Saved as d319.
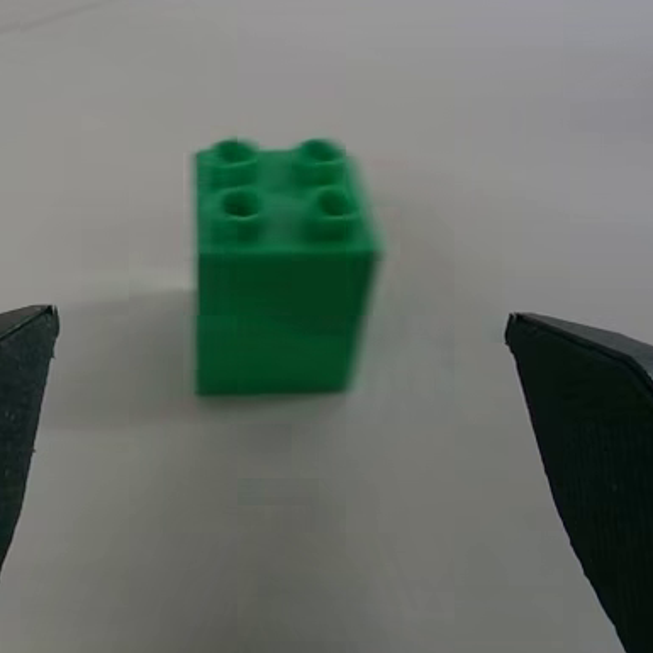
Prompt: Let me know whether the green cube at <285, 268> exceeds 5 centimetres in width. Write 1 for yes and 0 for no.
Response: 0

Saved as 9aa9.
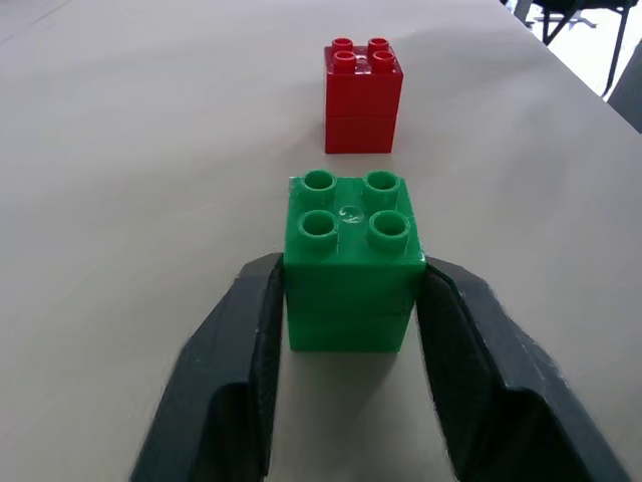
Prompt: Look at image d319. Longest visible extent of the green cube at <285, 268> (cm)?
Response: I make the green cube at <285, 268> about 4.9 centimetres.

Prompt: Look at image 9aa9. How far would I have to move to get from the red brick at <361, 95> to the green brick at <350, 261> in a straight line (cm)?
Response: approx 10.4 centimetres

